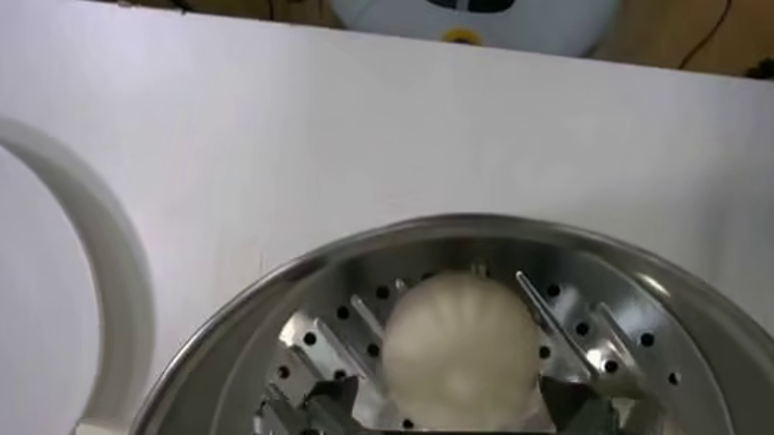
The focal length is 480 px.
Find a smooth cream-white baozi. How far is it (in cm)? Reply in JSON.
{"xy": [460, 353], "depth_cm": 20.6}
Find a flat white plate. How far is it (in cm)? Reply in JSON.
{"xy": [19, 368], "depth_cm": 40.8}
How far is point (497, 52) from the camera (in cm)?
37.9
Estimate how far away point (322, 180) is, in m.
0.390
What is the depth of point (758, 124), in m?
0.376
